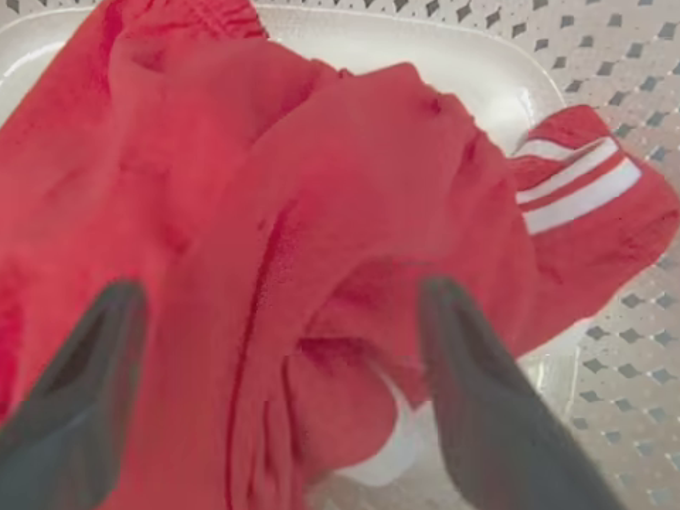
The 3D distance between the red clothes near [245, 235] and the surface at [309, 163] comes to 21 millimetres.
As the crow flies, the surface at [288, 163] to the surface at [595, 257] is 138 millimetres.
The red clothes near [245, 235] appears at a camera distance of 137 millimetres.
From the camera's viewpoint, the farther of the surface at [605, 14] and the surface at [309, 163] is the surface at [605, 14].
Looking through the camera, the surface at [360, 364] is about 165 millimetres away.
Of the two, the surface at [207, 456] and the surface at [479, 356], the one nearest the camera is the surface at [479, 356].
